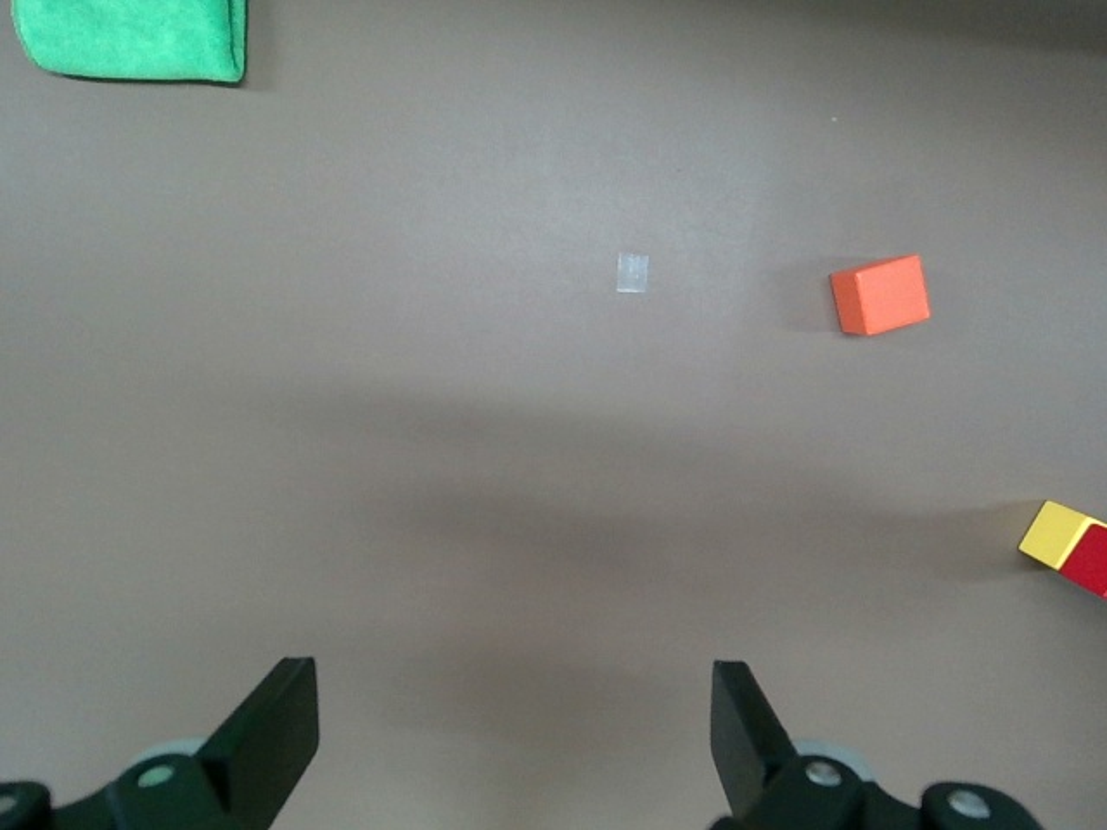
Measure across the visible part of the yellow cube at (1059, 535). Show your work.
Actual size ≈ 4.9 cm
Edge pixels: (1044, 562), (1075, 510)
Size in the image = √((1075 − 1044)² + (562 − 510)²) = 61 px
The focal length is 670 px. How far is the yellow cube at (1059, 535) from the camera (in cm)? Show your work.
Depth = focal length × actual size ÷ size in the image = 670 × 4.9 ÷ 61 = 53.8 cm
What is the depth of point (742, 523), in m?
0.58
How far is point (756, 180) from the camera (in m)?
0.52
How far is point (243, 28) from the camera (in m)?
0.50
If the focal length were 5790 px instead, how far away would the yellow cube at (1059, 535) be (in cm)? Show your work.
Depth = focal length × actual size ÷ size in the image = 5790 × 4.9 ÷ 61 = 465.1 cm
